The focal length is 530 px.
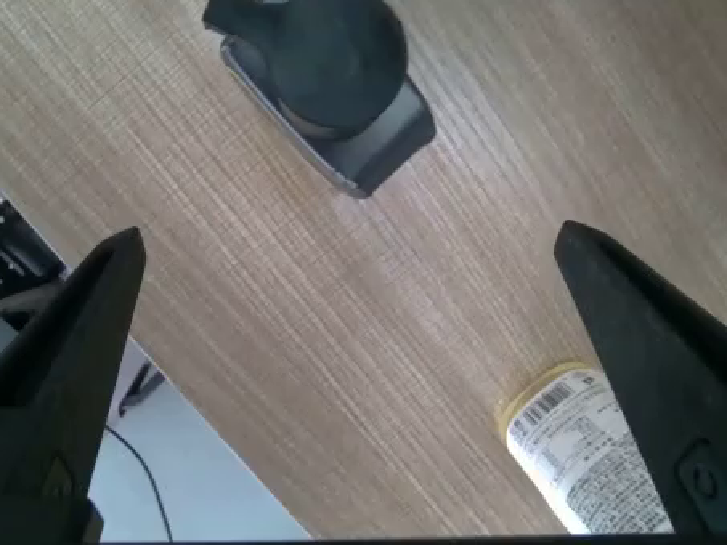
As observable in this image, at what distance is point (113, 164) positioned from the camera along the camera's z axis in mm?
234

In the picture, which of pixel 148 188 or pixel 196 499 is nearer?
pixel 148 188

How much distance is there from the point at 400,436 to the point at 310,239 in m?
0.11

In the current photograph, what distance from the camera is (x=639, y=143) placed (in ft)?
0.86

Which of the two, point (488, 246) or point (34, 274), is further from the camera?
point (34, 274)

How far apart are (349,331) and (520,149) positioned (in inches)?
4.66

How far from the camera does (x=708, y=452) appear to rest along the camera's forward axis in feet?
0.27

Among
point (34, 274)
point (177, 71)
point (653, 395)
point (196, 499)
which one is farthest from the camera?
point (196, 499)

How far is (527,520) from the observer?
294mm

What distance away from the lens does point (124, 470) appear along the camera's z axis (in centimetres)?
103.9

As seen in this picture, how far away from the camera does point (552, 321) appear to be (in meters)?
0.27

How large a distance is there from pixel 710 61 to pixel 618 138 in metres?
0.05

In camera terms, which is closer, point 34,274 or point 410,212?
point 410,212

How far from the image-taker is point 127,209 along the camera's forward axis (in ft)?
0.78

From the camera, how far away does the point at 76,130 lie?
0.751 ft

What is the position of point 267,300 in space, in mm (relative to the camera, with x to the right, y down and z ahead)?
(-47, 14, 254)

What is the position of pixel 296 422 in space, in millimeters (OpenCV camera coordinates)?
(-35, 77, 268)

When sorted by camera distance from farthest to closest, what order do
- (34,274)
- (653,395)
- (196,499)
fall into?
(196,499), (34,274), (653,395)

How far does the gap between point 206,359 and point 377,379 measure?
0.09 metres

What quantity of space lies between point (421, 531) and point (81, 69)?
28.7cm

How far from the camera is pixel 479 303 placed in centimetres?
26.6

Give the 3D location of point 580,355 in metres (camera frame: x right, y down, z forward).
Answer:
(0.108, 0.042, 0.278)

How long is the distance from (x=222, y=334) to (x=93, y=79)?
0.13 meters
